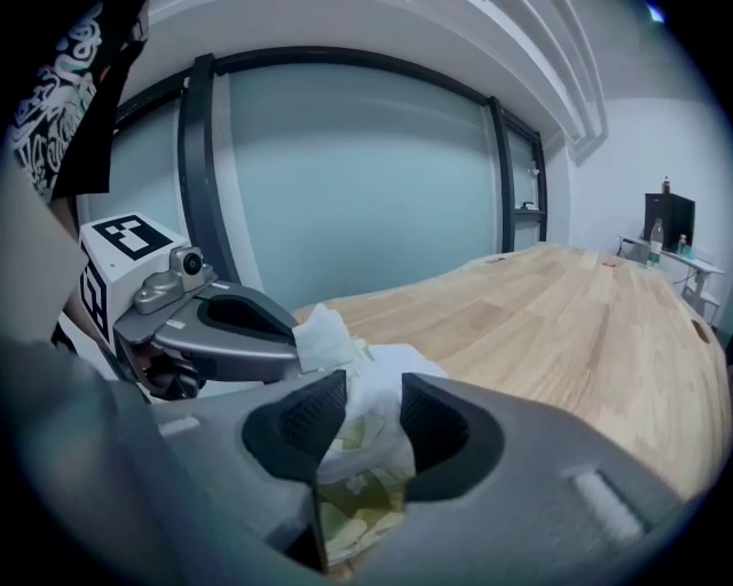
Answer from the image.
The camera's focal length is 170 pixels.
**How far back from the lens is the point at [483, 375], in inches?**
6.5 inches.

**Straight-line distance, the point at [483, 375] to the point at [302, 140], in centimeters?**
89.8 centimeters.

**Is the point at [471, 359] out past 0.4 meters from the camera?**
No.

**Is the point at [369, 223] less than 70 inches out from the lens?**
Yes.

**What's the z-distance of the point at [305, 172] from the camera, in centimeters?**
60.1 centimeters.

